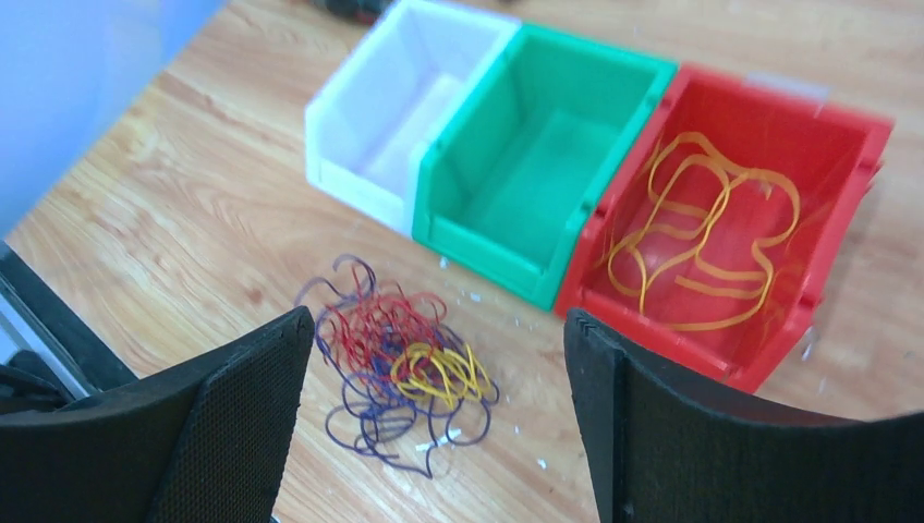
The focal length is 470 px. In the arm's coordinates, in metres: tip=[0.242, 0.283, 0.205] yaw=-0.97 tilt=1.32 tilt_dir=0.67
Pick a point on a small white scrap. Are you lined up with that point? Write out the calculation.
Small white scrap: pixel (428, 446)
Spot straight below the gripper: (517, 408)
Offset right in the picture ≈ -0.062 m
Offset up in the picture ≈ -0.024 m
Picture right, in the arm's axes = (cos(yaw), sin(yaw)) = (cos(-0.97), sin(-0.97)) = (0.565, -0.825)
Picture up, in the arm's axes = (-sin(yaw), cos(yaw)) = (0.825, 0.565)
Move = offset right × picture right + offset up × picture up = -0.062 × (0.565, -0.825) + (-0.024) × (0.825, 0.565) = (-0.055, 0.038) m
Target = tip + move = (0.242, 0.283) + (-0.055, 0.038) = (0.187, 0.321) m
Distance to move = √((-0.055)² + 0.038²) = 0.067 m
Lined up (within 0.02 m)? 0.067 ≥ 0.02, so no
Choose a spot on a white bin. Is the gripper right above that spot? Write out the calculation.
White bin: pixel (383, 106)
Spot straight below the gripper: (517, 408)
Offset right in the picture ≈ -0.112 m
Offset up in the picture ≈ 0.278 m
Picture right, in the arm's axes = (cos(yaw), sin(yaw)) = (cos(-0.97), sin(-0.97)) = (0.565, -0.825)
Picture up, in the arm's axes = (-sin(yaw), cos(yaw)) = (0.825, 0.565)
Move = offset right × picture right + offset up × picture up = -0.112 × (0.565, -0.825) + 0.278 × (0.825, 0.565) = (0.166, 0.249) m
Target = tip + move = (0.242, 0.283) + (0.166, 0.249) = (0.408, 0.532) m
Distance to move = √(0.166² + 0.249²) = 0.299 m
Lined up (within 0.02 m)? 0.299 ≥ 0.02, so no
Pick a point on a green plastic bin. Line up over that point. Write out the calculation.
Green plastic bin: pixel (521, 160)
Spot straight below the gripper: (517, 408)
Offset right in the picture ≈ 0.014 m
Offset up in the picture ≈ 0.201 m
Picture right, in the arm's axes = (cos(yaw), sin(yaw)) = (cos(-0.97), sin(-0.97)) = (0.565, -0.825)
Picture up, in the arm's axes = (-sin(yaw), cos(yaw)) = (0.825, 0.565)
Move = offset right × picture right + offset up × picture up = 0.014 × (0.565, -0.825) + 0.201 × (0.825, 0.565) = (0.174, 0.102) m
Target = tip + move = (0.242, 0.283) + (0.174, 0.102) = (0.416, 0.385) m
Distance to move = √(0.174² + 0.102²) = 0.202 m
Lined up before the move (within 0.02 m)? 0.202 ≥ 0.02, so no
